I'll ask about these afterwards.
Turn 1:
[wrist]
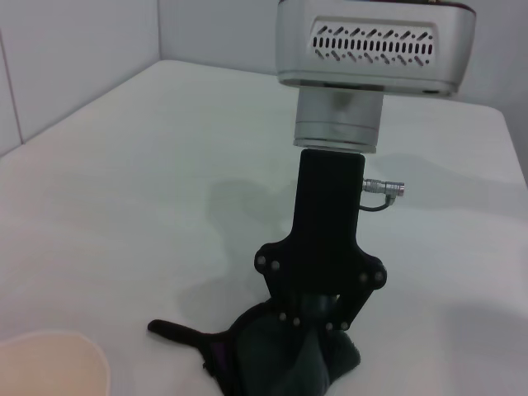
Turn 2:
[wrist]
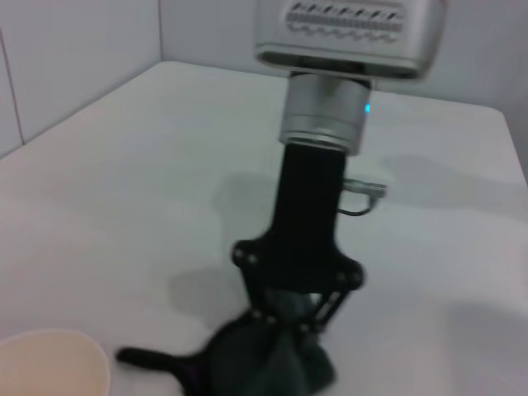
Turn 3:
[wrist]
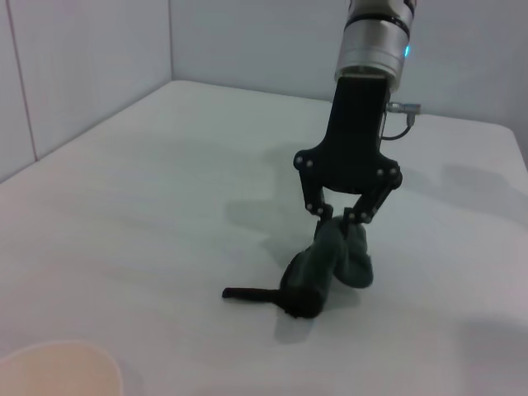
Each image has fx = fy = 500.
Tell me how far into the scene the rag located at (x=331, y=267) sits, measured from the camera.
Looks like 41.4 centimeters.
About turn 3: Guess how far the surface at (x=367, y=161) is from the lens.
Estimated at 40.5 centimeters.
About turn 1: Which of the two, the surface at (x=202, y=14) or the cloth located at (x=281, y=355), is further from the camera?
I think the surface at (x=202, y=14).
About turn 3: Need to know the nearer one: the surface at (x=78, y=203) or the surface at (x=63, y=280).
The closer one is the surface at (x=63, y=280).
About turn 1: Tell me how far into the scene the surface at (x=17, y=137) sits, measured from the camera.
Looks like 59.9 centimeters.
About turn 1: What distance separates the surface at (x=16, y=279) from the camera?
Its depth is about 41.6 centimeters.
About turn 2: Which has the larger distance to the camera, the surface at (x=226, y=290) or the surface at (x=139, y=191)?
I think the surface at (x=139, y=191).
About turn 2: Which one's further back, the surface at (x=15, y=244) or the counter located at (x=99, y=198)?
The counter located at (x=99, y=198) sits farther back.
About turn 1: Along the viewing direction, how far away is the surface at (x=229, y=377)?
Depth: 34.3 centimeters.
